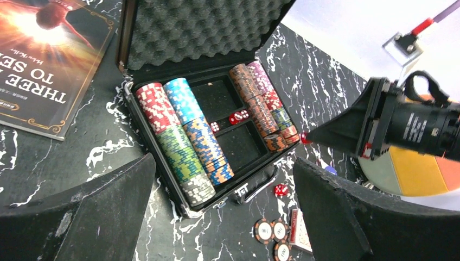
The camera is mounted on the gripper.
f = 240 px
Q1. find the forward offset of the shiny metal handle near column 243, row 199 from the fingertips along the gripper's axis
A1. 7.8 cm

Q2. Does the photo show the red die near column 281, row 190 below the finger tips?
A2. yes

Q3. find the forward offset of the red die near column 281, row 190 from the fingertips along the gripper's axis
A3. 11.5 cm

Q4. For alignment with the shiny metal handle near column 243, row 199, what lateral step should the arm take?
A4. 3.2 cm right

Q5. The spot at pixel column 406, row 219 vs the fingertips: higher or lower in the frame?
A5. lower

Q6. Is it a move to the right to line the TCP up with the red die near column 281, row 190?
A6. yes

